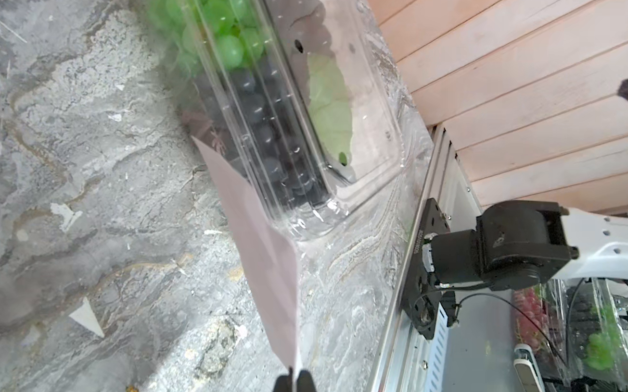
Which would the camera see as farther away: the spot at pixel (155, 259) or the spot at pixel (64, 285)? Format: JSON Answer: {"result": "spot at pixel (155, 259)"}
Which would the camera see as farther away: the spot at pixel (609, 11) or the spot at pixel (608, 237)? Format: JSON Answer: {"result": "spot at pixel (609, 11)"}
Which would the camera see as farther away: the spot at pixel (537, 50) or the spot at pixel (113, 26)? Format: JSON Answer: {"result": "spot at pixel (537, 50)"}
